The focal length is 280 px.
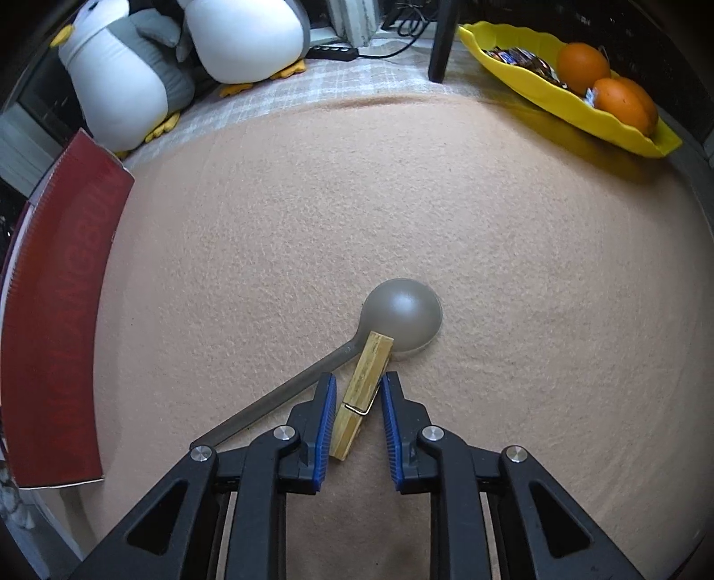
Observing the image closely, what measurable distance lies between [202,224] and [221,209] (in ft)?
0.056

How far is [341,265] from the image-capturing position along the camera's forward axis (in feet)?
0.476

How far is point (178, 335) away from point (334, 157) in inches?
6.15

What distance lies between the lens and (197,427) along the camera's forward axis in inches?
5.21

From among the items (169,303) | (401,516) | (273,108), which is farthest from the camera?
(273,108)

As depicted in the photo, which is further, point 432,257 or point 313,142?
point 313,142

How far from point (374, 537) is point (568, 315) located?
0.524 ft

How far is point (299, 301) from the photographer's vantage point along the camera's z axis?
14.3 centimetres

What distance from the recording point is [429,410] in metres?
0.122

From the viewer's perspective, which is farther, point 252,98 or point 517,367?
point 252,98

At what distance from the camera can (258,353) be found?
0.139 m

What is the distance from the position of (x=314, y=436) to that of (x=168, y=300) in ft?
0.480

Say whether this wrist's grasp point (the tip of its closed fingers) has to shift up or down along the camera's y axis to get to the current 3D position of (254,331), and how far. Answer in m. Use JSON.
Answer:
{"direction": "up", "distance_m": 0.025}

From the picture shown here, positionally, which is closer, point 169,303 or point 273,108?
point 169,303

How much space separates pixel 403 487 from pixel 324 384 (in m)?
0.055

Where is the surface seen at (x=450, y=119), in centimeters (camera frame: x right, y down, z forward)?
(7.1, -14.5, 16.6)

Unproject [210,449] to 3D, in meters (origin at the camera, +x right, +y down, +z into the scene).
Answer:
(-0.045, 0.042, 0.067)

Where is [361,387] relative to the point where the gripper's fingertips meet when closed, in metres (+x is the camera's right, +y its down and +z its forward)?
(0.000, -0.003, -0.014)

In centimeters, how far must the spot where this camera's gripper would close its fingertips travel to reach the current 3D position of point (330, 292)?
5.0

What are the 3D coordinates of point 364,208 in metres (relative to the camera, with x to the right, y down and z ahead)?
(0.003, -0.059, 0.153)

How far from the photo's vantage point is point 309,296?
14.3 centimetres

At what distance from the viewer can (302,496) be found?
11.7 centimetres

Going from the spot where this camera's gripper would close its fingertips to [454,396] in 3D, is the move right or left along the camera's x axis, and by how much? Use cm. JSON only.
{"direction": "right", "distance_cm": 4.5}

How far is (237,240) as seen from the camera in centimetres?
15.9

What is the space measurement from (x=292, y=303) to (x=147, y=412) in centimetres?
13.3

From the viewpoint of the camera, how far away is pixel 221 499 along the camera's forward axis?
6.0 cm

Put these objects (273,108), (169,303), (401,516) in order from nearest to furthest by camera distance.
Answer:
(401,516) → (169,303) → (273,108)
